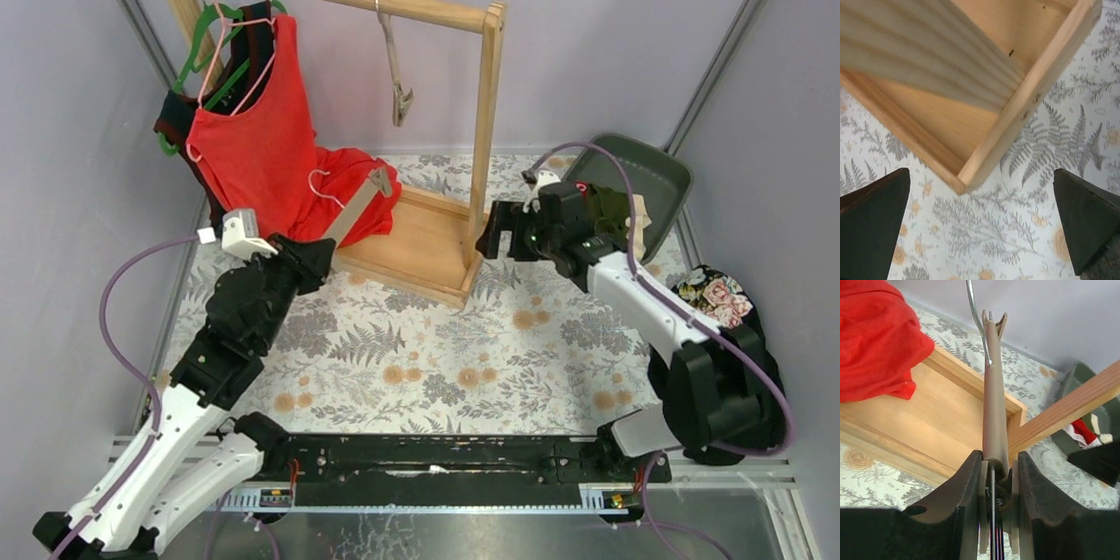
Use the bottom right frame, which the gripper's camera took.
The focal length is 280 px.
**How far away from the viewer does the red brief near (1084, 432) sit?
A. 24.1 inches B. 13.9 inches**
A. 24.1 inches

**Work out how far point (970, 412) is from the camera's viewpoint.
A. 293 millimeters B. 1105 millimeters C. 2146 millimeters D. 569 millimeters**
D. 569 millimeters

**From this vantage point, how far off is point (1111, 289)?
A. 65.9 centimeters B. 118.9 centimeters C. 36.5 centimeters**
A. 65.9 centimeters

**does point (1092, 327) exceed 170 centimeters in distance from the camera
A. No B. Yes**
A. No

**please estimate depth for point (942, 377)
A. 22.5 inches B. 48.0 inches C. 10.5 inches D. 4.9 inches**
A. 22.5 inches

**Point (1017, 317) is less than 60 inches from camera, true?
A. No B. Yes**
B. Yes

